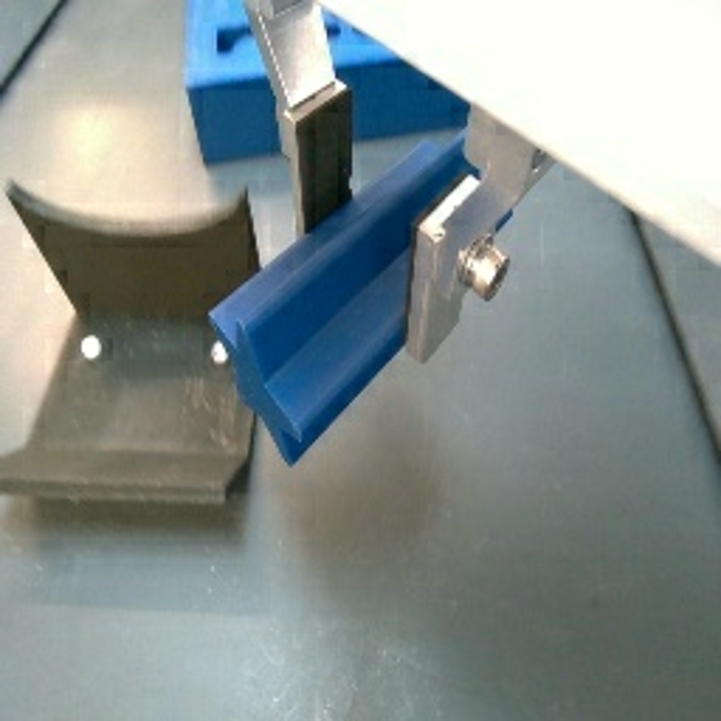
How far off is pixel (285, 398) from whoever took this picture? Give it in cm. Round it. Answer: That's 12 cm.
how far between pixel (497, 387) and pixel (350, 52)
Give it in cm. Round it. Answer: 21 cm or so.
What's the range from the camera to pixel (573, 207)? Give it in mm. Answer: 320 mm from the camera.
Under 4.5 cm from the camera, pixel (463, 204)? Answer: no
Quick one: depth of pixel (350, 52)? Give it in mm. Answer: I'd say 318 mm.
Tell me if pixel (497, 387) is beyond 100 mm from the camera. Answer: yes
